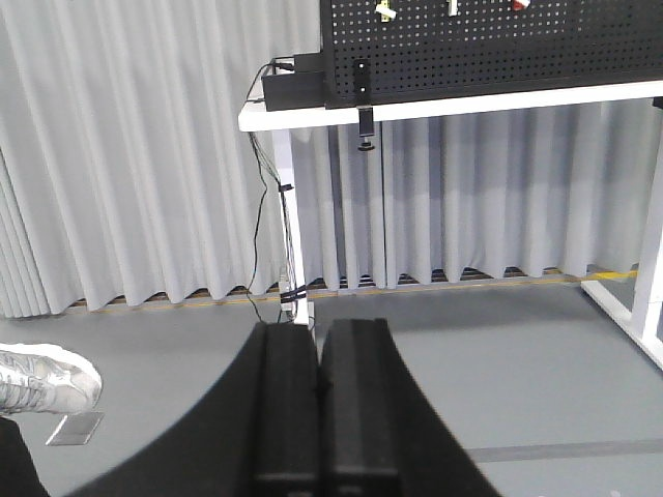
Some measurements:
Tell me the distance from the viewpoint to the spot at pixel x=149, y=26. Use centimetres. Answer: 168.9
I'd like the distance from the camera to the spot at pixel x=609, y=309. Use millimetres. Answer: 1759
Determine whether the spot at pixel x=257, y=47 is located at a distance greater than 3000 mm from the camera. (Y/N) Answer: N
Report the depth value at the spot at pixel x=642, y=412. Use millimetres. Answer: 1338
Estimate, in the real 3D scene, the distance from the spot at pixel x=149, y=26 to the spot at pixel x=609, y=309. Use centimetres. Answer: 180.5
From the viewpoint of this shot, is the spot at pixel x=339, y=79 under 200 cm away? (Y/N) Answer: Y
